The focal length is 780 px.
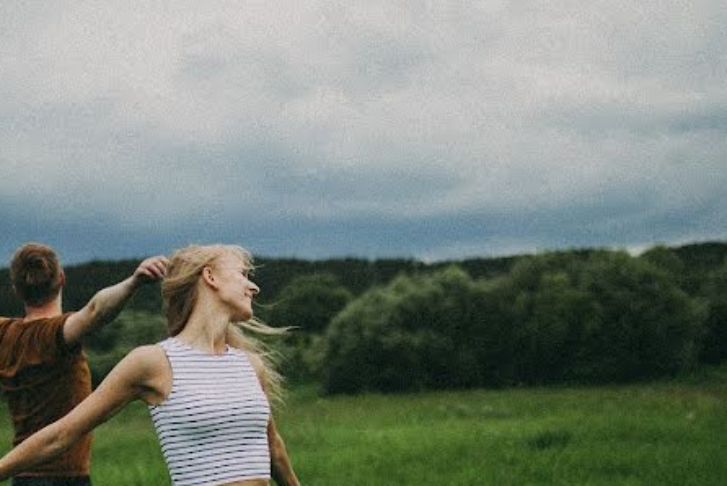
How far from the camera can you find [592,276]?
70363mm

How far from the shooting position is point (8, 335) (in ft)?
13.5

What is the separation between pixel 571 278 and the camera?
2891 inches

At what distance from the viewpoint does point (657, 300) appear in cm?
6698

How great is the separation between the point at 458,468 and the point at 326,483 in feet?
7.26

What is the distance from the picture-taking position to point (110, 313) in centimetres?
392

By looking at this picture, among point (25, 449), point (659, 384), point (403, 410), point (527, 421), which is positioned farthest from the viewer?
point (659, 384)

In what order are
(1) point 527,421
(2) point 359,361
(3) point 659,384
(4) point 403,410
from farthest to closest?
(2) point 359,361
(3) point 659,384
(4) point 403,410
(1) point 527,421

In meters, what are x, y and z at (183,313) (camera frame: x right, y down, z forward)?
(-0.77, 0.31, 3.26)

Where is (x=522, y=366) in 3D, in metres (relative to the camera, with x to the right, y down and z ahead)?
(13.02, 10.56, 68.84)

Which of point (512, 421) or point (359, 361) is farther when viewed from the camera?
point (359, 361)

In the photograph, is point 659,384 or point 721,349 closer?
point 659,384

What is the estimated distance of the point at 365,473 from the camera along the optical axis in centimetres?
1248

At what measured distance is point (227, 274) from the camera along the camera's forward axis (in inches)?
129

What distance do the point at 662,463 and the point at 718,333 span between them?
6773cm

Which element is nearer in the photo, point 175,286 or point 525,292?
point 175,286

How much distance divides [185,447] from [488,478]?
9412mm

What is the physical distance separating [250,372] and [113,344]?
5918 centimetres

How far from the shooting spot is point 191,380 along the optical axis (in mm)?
3008

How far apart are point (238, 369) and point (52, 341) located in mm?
1399

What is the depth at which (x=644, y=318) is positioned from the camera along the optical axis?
66500 mm

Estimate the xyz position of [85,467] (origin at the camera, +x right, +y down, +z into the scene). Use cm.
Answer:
(-149, 121, 397)

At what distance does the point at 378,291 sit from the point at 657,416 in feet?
172
